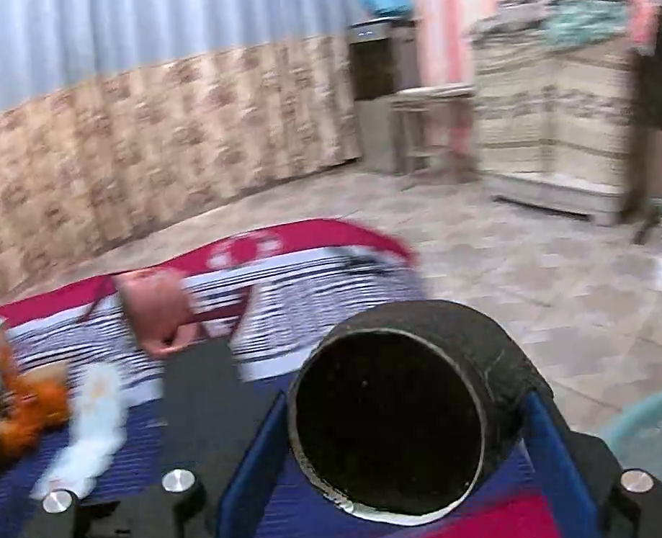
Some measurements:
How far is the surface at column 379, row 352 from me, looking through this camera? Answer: Around 0.12 m.
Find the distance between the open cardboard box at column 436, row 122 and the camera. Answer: Not visible.
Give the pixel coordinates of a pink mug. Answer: column 155, row 309
